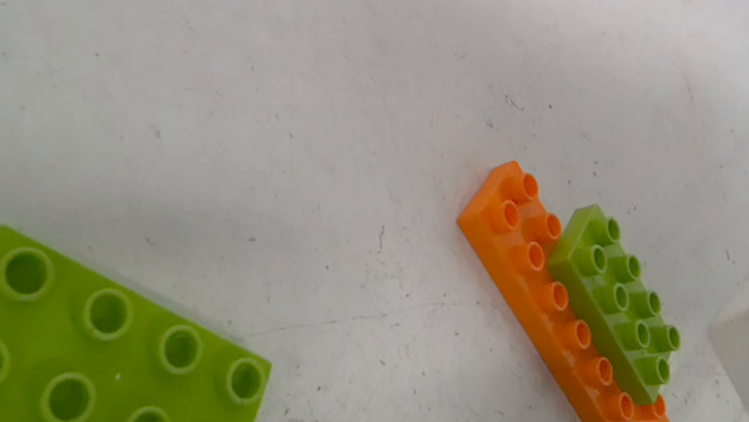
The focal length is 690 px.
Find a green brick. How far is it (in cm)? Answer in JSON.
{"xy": [592, 267], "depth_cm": 23.5}
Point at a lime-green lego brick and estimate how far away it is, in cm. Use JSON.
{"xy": [63, 362], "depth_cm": 12.9}
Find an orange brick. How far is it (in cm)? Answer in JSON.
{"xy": [510, 229], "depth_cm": 22.5}
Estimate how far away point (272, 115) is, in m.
0.187
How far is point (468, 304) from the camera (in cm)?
22.3
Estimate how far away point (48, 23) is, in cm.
15.1
